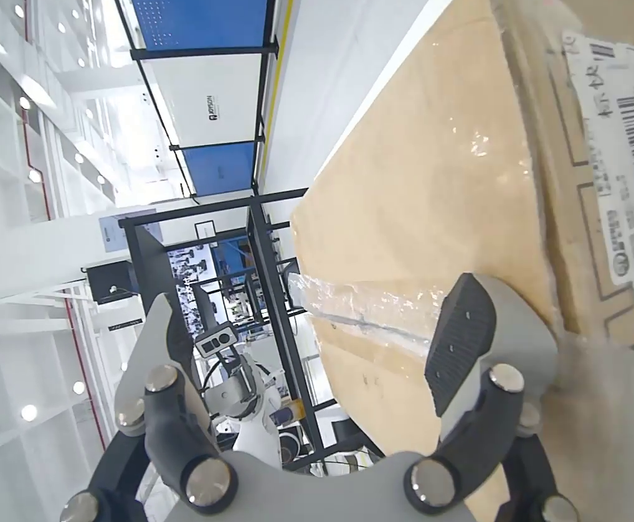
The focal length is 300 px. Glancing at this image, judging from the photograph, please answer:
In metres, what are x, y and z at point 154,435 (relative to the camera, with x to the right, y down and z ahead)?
(-0.037, 0.040, 0.068)

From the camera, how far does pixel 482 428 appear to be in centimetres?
6.0

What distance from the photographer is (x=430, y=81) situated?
10.7cm

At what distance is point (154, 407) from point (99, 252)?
170.24 inches

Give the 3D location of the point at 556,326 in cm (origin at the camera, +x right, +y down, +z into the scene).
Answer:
(6.9, 2.0, 8.1)

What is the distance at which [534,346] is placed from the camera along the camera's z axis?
70mm

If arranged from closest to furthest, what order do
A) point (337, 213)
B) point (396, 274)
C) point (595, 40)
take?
1. point (595, 40)
2. point (396, 274)
3. point (337, 213)

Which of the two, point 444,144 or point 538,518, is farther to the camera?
point 444,144

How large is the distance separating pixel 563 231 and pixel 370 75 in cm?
165.1

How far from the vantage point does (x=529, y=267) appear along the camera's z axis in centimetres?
8.4

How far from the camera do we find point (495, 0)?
0.253 ft

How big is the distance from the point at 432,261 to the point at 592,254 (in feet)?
0.193

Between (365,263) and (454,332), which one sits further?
(365,263)

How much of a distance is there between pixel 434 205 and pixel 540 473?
0.303ft

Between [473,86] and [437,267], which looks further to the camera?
[437,267]

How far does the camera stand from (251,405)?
47.2 centimetres

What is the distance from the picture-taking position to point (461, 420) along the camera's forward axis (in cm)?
6.4

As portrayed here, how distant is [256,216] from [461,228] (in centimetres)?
81.7

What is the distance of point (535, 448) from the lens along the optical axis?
70 millimetres

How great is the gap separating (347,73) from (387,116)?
180.2 cm

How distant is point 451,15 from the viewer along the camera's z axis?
9.1 centimetres

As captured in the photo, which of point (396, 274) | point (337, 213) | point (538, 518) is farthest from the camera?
point (337, 213)

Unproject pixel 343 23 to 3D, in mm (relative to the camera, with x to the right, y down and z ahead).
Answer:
(135, -1265, 1572)
